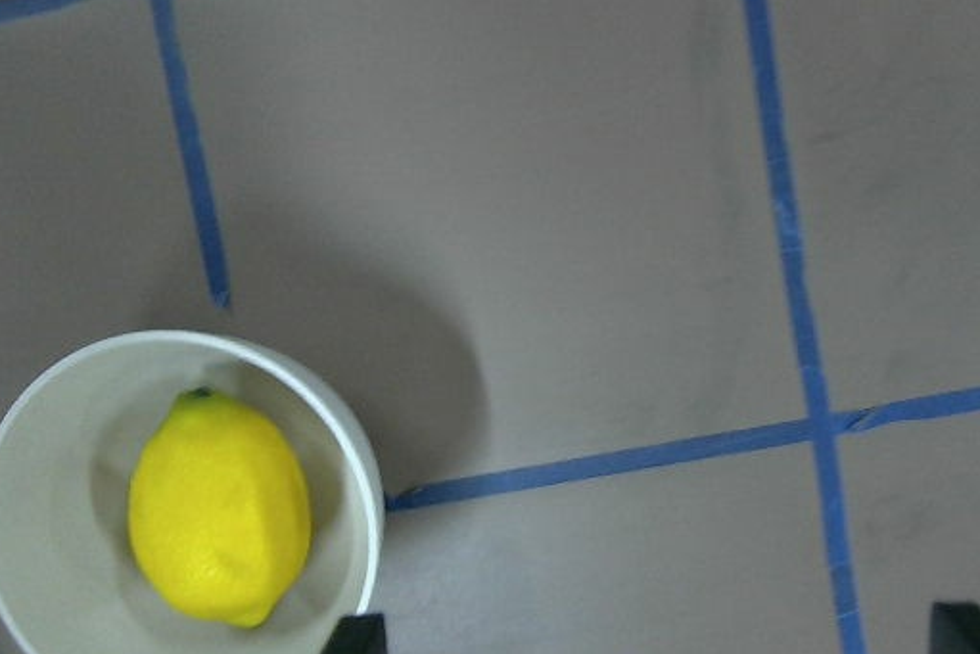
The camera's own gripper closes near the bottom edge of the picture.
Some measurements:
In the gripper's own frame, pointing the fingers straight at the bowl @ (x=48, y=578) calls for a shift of 0.222 meters left and 0.068 meters down.
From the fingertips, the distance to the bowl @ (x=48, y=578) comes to 0.293 meters.
